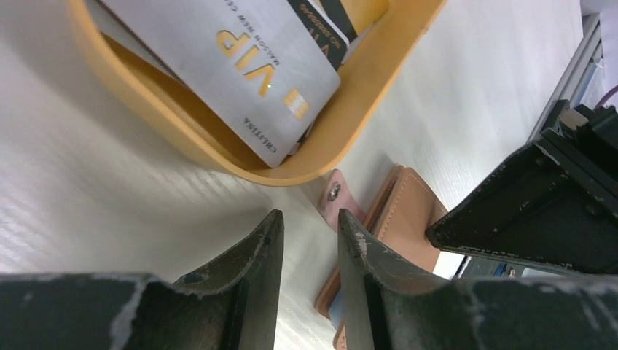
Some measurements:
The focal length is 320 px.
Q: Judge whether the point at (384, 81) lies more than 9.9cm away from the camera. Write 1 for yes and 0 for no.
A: 1
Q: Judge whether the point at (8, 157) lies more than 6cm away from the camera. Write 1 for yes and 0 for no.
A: 1
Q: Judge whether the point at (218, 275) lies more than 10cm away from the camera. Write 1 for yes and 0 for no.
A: 0
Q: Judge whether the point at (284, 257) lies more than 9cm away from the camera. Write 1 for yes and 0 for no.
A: 1
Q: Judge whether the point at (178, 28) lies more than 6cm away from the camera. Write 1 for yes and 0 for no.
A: 1
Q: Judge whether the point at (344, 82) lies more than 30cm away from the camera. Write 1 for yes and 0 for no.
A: 0
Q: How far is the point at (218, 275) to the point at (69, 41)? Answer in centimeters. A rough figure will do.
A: approx. 9cm
